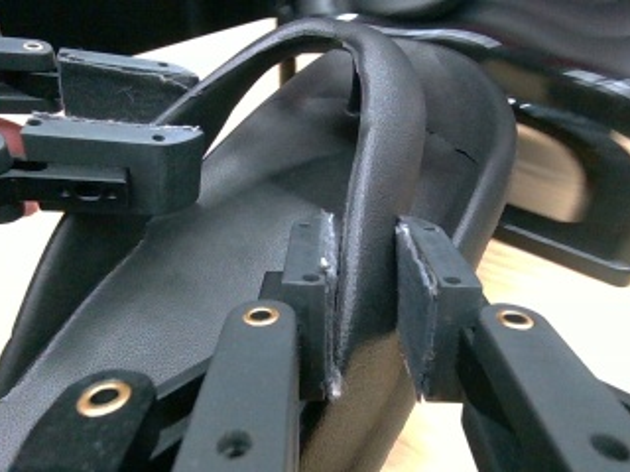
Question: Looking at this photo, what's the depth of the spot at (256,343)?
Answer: roughly 0.061 m

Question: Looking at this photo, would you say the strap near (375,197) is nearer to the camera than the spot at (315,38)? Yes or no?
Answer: yes

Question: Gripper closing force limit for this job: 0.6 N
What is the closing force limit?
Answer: 0.6 N

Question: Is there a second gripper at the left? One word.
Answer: Yes

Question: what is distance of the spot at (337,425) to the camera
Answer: roughly 0.085 m

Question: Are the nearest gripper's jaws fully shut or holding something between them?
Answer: holding something between them

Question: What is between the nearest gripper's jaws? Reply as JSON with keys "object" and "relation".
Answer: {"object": "black leather-like strap", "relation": "between the gripper jaws"}

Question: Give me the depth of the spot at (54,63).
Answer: roughly 0.127 m

